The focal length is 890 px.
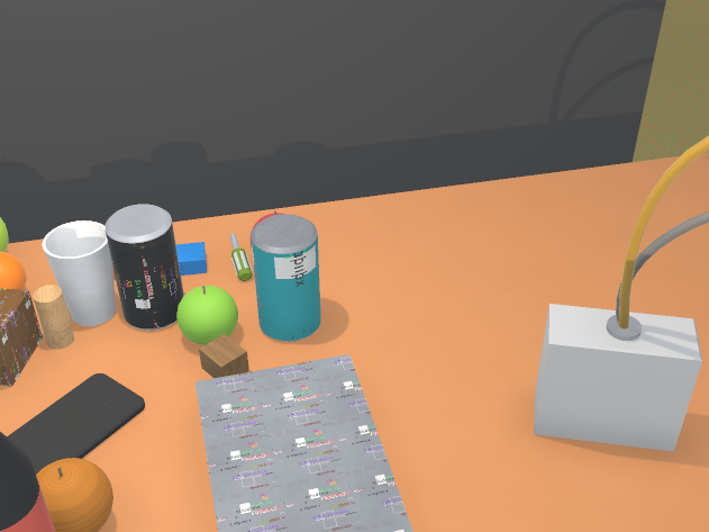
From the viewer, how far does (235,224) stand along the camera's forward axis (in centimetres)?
110.6

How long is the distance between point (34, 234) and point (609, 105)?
0.932 m

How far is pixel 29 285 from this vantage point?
1014mm

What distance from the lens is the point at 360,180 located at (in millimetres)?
1429

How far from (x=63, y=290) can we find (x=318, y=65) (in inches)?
21.40

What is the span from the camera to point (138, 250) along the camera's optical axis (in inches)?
34.73

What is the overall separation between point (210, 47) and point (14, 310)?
1.706 ft

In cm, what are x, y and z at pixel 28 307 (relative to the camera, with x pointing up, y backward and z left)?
(-4.2, -90.6, 32.9)

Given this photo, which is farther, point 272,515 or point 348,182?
point 348,182

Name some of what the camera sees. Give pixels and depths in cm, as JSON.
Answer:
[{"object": "can", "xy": [287, 277], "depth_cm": 87.8}, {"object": "phone", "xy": [78, 421], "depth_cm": 83.8}, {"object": "block", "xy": [224, 358], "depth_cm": 87.7}]

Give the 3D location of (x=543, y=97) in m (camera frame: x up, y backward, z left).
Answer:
(0.268, -1.412, -0.301)

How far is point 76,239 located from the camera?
948 mm

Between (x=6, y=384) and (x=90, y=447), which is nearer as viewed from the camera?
(x=90, y=447)

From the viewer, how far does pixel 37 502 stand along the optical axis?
2.087 ft

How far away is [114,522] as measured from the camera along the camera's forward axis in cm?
75.7

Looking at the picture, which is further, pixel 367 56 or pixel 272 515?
pixel 367 56

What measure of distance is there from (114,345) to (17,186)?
0.483m

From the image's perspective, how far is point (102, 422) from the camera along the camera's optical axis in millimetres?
836
